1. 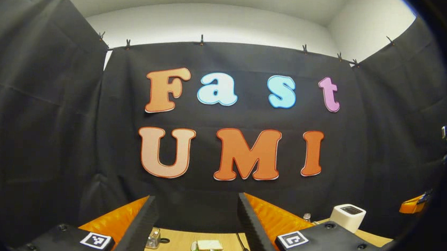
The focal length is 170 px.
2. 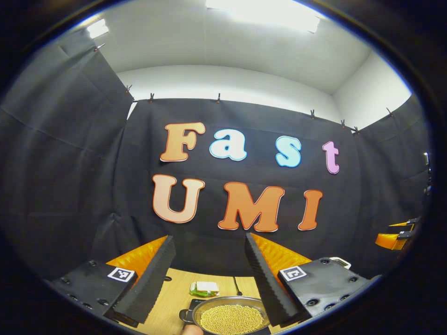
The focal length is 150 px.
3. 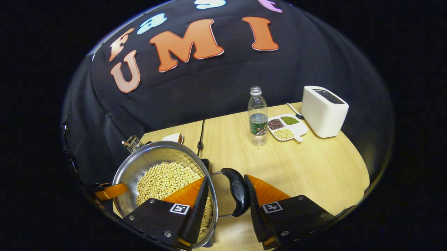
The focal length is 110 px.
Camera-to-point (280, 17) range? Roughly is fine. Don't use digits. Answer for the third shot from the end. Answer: one thousand seven hundred seventy-three millimetres
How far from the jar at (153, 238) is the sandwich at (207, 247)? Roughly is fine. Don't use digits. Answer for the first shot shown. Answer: two hundred twenty-eight millimetres
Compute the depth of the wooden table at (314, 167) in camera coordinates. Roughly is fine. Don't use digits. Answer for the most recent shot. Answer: two hundred forty-nine millimetres
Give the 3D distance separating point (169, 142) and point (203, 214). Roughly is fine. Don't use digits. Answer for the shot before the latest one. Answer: four hundred ninety-one millimetres
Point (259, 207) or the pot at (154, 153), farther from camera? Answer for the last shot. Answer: the pot at (154, 153)
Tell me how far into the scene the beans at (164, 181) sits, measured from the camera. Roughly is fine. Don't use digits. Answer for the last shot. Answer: one hundred eighty-seven millimetres
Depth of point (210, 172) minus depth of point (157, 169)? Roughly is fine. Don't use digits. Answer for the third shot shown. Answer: one hundred thirty-seven millimetres
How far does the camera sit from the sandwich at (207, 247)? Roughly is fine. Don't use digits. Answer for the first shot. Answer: five hundred thirty-two millimetres
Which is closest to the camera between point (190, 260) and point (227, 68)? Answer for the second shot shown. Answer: point (190, 260)
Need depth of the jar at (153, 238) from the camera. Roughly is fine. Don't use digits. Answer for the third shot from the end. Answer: five hundred twenty-two millimetres
